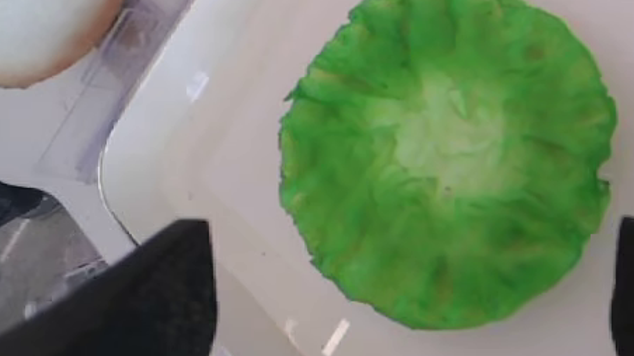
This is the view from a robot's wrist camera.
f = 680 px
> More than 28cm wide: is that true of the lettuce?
no
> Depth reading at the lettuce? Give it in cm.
23.4
